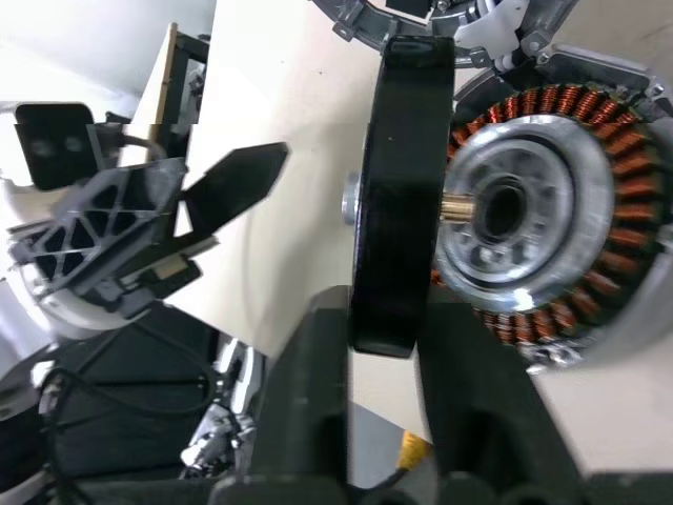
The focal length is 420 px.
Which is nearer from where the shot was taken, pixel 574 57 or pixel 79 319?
pixel 574 57

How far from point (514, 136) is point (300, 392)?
0.110 metres

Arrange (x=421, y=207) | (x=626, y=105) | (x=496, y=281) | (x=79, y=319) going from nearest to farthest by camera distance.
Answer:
(x=421, y=207) < (x=626, y=105) < (x=496, y=281) < (x=79, y=319)

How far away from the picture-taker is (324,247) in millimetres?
254

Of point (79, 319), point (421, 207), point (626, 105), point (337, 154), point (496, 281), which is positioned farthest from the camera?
point (337, 154)

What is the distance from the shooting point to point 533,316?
12.4 centimetres

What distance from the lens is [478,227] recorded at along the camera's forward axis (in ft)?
0.452

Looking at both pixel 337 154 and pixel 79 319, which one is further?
pixel 337 154

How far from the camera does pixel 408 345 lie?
0.082 m

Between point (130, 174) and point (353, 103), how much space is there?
15.3 cm

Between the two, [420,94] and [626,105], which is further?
[626,105]

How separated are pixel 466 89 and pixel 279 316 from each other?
0.643 ft

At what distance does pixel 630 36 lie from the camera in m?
0.131

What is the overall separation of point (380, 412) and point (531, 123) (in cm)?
13.7

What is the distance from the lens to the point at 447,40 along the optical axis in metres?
0.085

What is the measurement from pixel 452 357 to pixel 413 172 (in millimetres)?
32

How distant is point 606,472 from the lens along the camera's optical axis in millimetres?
49

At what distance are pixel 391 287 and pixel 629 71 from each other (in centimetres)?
9.5

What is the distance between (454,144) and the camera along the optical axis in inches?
5.78

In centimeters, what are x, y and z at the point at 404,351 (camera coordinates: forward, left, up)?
(8.3, -1.5, -2.0)

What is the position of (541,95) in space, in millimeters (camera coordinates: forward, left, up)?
(125, -64, 49)

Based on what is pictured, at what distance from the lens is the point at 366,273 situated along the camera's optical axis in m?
0.077

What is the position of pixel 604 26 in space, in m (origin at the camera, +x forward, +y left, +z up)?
(0.139, -0.092, 0.077)
